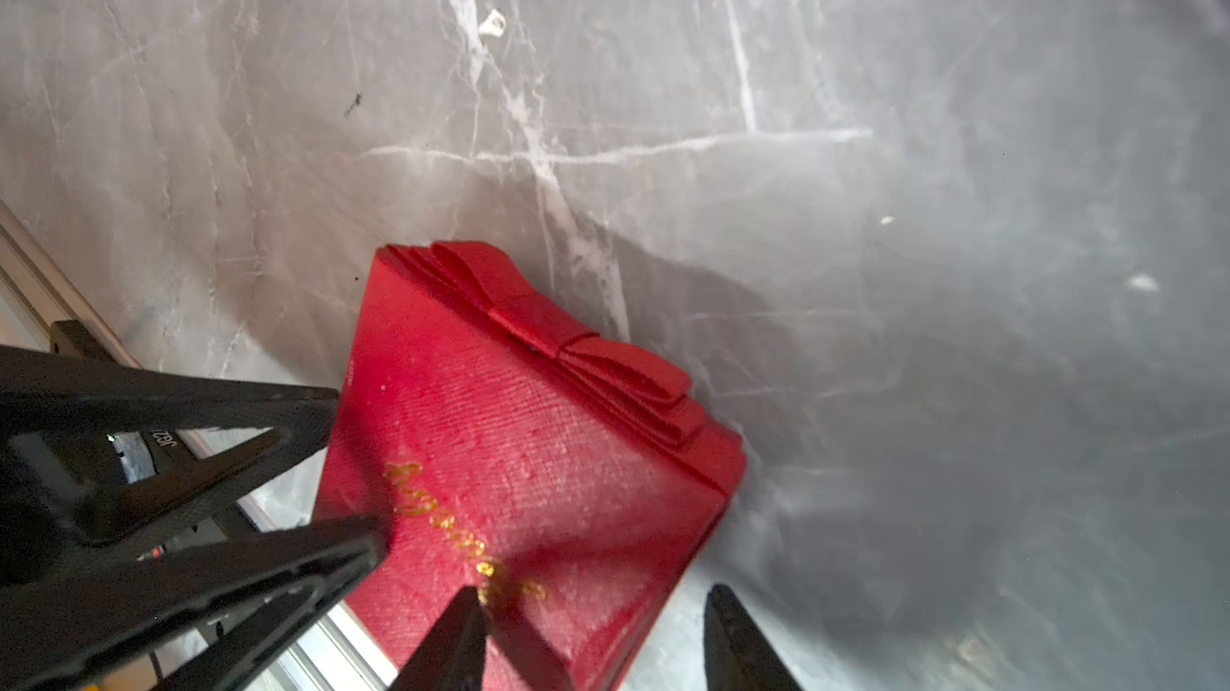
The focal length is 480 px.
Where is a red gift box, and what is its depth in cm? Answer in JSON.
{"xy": [548, 466], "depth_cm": 8.6}
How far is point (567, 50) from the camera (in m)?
0.112
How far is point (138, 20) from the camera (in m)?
0.198
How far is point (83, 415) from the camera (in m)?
0.099
